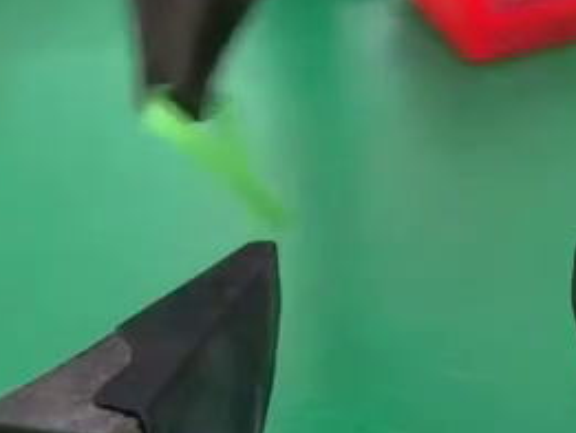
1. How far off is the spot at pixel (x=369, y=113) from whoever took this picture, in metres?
Roughly 0.339 m
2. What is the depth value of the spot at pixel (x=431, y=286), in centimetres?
Roughly 26.0 cm
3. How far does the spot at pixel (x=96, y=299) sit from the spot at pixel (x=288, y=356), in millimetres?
Roughly 77 mm
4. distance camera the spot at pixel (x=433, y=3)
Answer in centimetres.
Roughly 37.0 cm
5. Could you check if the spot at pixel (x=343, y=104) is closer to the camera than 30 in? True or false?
True
